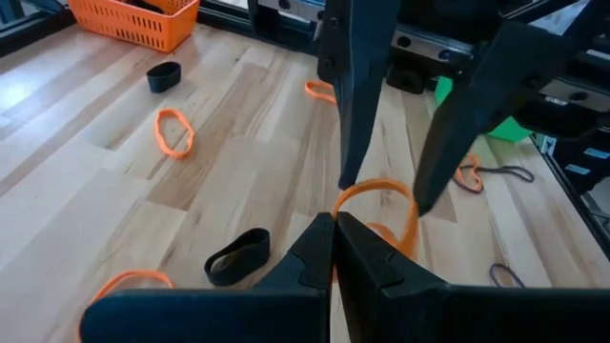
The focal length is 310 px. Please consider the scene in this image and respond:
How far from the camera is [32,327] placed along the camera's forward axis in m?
0.185

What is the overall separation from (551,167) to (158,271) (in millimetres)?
539

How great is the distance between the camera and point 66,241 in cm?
22.4

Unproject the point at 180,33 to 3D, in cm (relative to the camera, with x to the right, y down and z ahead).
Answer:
(-18.5, -20.6, 44.9)

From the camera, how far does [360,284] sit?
71 millimetres

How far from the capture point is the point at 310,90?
44.6 cm

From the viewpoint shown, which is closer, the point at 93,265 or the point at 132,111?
the point at 93,265

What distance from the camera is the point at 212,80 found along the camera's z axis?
415mm

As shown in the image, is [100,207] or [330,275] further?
[100,207]

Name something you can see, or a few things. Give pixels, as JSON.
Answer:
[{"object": "held orange band", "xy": [391, 206]}]

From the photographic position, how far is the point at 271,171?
0.322m

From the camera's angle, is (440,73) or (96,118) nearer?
(440,73)

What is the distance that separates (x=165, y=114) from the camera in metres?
0.344

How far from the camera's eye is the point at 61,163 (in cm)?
26.9

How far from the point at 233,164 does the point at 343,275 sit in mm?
249

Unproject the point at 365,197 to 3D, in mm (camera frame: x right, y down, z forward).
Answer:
(62, 25, 326)

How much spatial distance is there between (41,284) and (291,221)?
0.183m

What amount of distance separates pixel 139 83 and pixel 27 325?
0.279 metres
